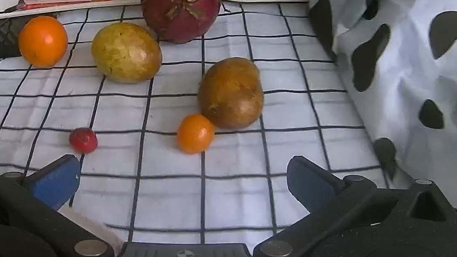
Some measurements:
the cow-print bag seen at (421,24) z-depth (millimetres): 210
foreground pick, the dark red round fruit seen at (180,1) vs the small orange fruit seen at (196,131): small orange fruit
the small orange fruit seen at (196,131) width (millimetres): 26
